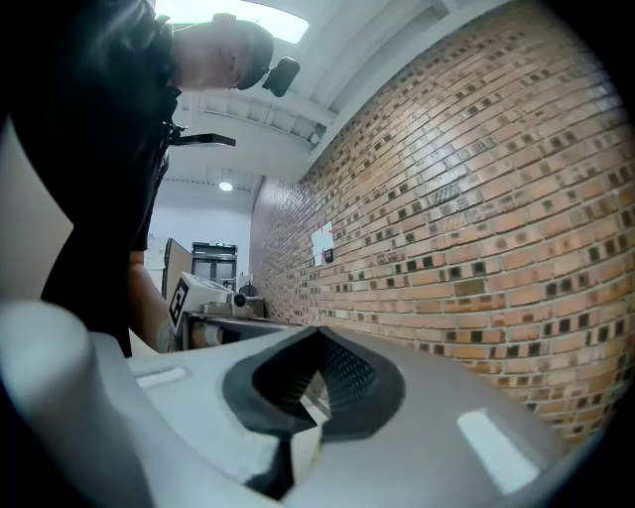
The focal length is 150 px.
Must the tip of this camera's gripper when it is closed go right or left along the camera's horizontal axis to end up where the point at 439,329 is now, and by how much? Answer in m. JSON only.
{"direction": "right", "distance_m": 0.483}

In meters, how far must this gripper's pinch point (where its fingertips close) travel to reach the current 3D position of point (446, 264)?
0.621

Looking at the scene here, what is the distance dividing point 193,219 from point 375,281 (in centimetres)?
623.7

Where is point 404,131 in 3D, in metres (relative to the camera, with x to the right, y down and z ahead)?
(0.467, -0.665, 0.624)

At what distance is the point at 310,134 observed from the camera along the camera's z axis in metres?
1.530

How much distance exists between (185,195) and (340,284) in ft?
21.197

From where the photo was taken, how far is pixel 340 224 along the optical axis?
3.456 ft

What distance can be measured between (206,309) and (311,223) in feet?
4.369

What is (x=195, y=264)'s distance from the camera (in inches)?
177.05

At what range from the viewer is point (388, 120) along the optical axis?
705mm

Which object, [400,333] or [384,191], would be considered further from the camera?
[384,191]

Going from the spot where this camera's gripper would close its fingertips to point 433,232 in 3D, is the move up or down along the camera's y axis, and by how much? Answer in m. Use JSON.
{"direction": "up", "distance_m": 0.134}

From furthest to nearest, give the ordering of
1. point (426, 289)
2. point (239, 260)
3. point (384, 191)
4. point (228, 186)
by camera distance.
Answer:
point (239, 260) → point (228, 186) → point (384, 191) → point (426, 289)

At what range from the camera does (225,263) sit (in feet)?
16.213

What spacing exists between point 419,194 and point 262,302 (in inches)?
108.39

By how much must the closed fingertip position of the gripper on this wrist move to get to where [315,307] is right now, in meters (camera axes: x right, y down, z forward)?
(-0.031, 0.427, 1.155)

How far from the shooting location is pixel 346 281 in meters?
0.960

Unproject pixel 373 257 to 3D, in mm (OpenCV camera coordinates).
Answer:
(297, 29, 791)

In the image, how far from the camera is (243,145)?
1241 mm

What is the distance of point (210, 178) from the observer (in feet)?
13.157

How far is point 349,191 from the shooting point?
0.993m

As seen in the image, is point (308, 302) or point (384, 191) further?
point (308, 302)

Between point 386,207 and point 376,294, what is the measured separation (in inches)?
18.18

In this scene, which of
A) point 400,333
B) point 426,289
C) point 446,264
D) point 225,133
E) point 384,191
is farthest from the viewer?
point 225,133

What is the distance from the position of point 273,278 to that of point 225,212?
4200mm

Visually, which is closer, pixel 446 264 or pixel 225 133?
pixel 446 264

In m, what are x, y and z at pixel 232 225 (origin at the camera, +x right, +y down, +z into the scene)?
(-3.207, -0.983, 5.046)
